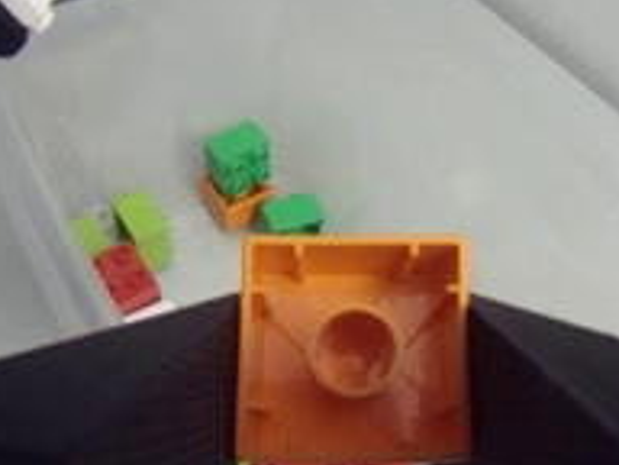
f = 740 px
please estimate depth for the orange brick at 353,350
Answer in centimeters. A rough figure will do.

About 10 cm.

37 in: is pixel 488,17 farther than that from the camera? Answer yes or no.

no

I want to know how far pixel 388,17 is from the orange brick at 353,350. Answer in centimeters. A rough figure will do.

Straight line: 24 cm.

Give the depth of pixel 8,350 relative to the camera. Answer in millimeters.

Around 364 mm.

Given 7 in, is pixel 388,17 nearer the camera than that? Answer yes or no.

no

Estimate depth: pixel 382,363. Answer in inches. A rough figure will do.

Its depth is about 4 in.

